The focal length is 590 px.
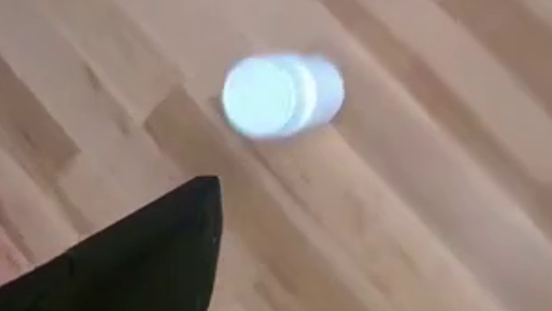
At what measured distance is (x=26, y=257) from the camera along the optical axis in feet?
1.40

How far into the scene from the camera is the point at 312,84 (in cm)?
27.6

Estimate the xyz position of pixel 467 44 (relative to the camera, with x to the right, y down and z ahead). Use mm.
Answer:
(98, -57, 291)

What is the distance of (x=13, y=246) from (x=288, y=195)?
0.677ft

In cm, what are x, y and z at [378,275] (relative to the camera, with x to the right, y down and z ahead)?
(5.7, 6.6, 33.0)

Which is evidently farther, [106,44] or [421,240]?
[106,44]

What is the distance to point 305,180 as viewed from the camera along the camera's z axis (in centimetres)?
33.9

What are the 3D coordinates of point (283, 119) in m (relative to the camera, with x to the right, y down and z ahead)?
(0.004, -0.016, 0.262)

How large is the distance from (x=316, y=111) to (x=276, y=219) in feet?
0.29

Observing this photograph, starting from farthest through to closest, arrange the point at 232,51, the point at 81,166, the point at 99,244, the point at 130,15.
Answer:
the point at 81,166
the point at 130,15
the point at 232,51
the point at 99,244

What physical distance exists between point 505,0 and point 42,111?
0.973 feet

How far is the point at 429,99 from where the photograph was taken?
0.30 m

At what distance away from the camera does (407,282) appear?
32.4 cm

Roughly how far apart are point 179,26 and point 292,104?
0.13m

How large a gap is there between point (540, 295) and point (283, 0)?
0.683 feet

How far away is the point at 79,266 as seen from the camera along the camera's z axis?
0.245ft

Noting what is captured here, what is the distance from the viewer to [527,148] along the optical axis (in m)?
0.29

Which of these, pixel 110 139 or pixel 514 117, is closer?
pixel 514 117

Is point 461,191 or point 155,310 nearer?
point 155,310

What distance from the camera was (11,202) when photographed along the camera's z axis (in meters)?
0.43

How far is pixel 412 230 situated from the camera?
318mm

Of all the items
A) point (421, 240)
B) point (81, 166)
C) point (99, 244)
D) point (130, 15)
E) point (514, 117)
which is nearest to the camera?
point (99, 244)
